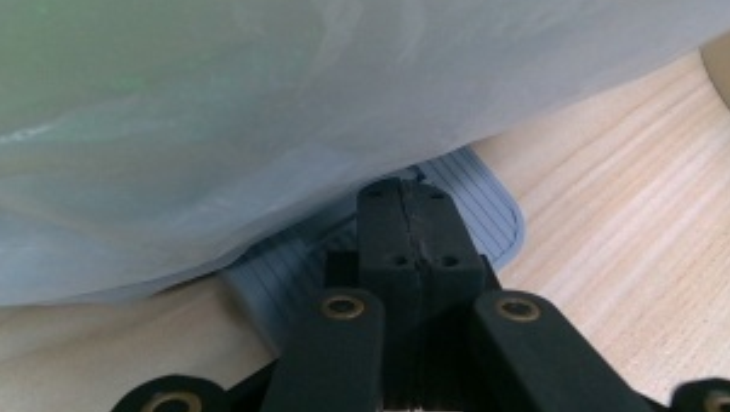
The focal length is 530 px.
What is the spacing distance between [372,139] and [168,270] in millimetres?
40

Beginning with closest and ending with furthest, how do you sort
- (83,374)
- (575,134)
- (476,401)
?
(476,401) → (83,374) → (575,134)

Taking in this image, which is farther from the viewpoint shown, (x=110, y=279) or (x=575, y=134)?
(x=575, y=134)

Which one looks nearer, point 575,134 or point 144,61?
point 144,61

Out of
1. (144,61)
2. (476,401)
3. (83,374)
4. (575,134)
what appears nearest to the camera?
(144,61)

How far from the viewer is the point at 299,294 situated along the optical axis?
0.11m

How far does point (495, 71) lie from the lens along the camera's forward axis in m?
0.07

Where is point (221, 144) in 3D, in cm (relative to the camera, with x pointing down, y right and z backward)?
(-0.7, -1.7, -6.1)

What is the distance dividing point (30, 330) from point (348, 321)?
0.243 ft

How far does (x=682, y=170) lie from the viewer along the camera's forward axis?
0.17 meters

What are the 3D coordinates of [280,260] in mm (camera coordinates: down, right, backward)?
(12, -19, -116)

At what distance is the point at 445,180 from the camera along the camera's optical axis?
129 mm

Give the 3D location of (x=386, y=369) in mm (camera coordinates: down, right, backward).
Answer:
(25, 3, -82)

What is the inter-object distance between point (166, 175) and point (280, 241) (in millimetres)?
56

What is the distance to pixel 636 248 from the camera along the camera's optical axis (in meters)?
0.14

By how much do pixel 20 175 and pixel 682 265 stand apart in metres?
0.15

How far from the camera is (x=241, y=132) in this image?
0.06 m

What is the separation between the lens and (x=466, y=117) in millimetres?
73

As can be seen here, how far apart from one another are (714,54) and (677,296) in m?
0.10

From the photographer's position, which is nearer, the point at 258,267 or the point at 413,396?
the point at 413,396

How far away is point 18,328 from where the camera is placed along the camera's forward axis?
0.10 m

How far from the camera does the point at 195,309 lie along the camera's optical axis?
0.11 meters

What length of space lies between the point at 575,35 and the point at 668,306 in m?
0.10
